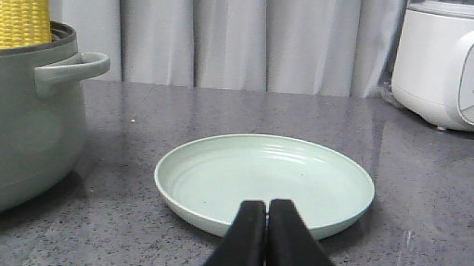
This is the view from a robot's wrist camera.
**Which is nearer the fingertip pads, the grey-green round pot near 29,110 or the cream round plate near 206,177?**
grey-green round pot

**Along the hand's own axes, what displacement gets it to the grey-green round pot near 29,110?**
0.176 m left, 0.046 m down and 0.223 m forward

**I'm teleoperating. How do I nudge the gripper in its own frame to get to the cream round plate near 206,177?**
0.058 m left, 0.143 m down and 0.296 m forward

